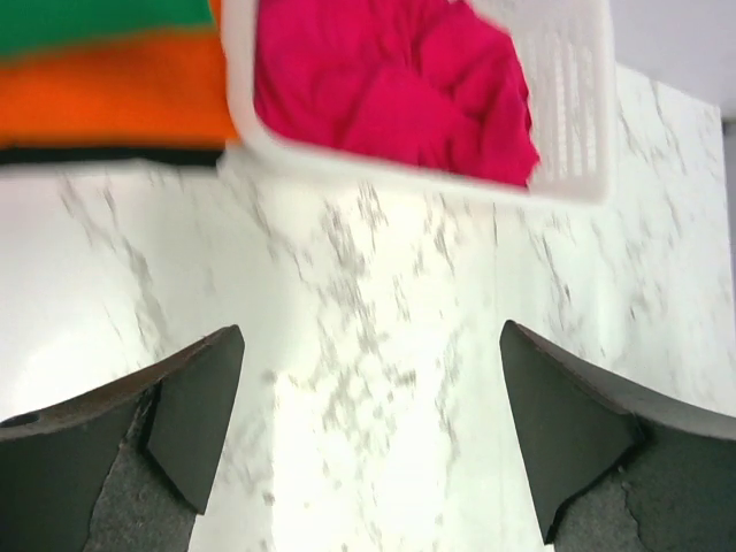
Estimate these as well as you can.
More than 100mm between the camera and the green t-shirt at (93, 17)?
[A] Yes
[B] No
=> A
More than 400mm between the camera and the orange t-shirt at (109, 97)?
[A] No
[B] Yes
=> A
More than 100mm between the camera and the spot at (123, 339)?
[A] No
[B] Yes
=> B
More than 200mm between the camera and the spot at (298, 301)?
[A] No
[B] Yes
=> B
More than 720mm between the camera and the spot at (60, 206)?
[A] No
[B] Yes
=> A
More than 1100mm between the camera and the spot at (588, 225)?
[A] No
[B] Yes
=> A
